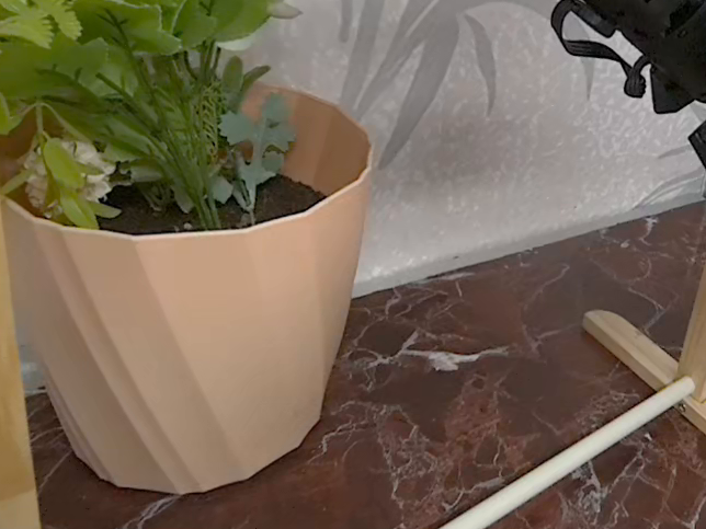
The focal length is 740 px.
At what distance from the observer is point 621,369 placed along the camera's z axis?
23.10 inches

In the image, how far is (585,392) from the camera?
0.566 metres

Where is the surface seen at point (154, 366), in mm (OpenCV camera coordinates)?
(-92, 46, 427)

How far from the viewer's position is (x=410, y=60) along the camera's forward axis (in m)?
0.631

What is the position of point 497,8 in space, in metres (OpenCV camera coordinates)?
(0.127, -0.215, 0.638)

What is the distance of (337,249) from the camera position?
44.1 cm

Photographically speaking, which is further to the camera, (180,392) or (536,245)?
(536,245)

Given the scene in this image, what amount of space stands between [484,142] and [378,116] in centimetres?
11.8

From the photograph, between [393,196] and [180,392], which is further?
[393,196]

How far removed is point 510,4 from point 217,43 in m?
0.319

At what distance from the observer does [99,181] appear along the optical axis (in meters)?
0.434

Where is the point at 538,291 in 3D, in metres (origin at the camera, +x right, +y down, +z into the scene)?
(0.171, 0.025, 0.671)

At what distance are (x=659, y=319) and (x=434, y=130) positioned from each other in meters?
0.263

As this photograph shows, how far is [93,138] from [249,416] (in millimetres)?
165

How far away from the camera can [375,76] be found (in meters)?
0.625

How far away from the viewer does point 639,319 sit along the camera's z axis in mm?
640

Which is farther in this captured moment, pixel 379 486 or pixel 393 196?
pixel 393 196

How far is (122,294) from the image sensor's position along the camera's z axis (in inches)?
15.68

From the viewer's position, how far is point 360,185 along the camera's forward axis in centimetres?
43.7

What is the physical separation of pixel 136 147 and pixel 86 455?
177mm

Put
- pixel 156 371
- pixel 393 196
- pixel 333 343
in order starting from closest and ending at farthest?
pixel 156 371 < pixel 333 343 < pixel 393 196

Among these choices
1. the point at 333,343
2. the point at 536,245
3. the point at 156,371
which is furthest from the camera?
the point at 536,245

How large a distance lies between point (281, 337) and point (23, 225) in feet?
0.428
